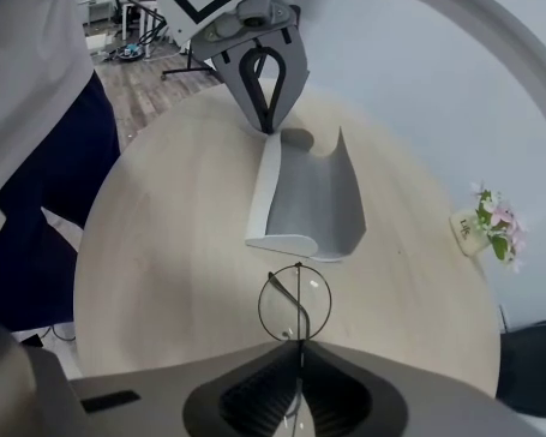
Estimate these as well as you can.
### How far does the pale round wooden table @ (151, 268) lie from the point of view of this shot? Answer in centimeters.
12.2 cm

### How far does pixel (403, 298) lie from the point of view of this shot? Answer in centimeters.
17.5 cm

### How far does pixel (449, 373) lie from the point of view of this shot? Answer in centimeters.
12.9 cm

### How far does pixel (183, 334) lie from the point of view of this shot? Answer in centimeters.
10.4 cm

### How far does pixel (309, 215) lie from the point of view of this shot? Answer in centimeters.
19.3 cm

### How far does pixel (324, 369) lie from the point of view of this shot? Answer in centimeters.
6.5 cm

